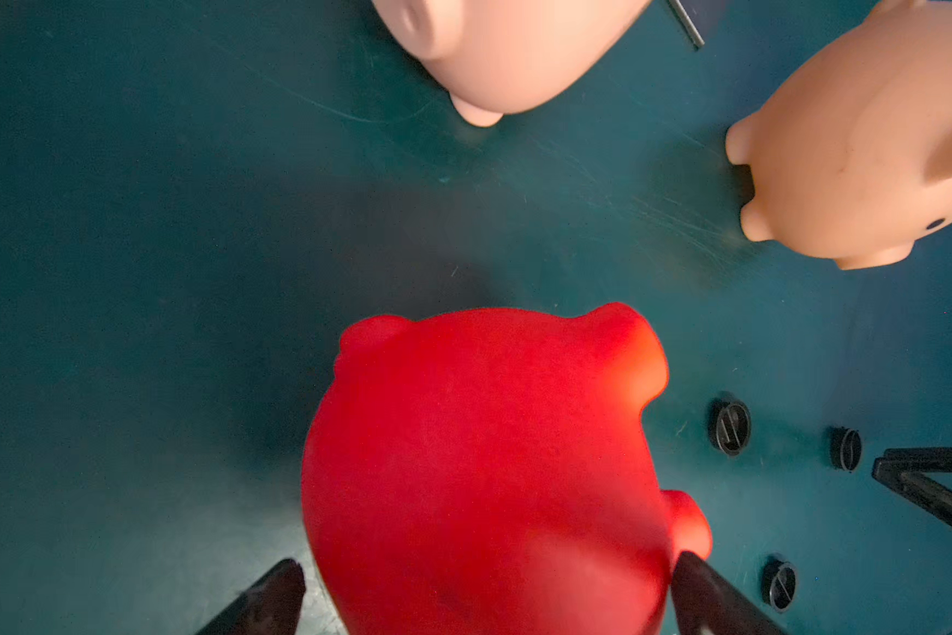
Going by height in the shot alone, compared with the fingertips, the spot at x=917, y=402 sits higher.
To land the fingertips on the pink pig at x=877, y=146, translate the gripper 184 mm to the right, 86 mm up and 129 mm forward.
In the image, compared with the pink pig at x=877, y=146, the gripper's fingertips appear lower.
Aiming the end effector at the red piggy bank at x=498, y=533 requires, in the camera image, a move up.
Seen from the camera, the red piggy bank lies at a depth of 76 mm.
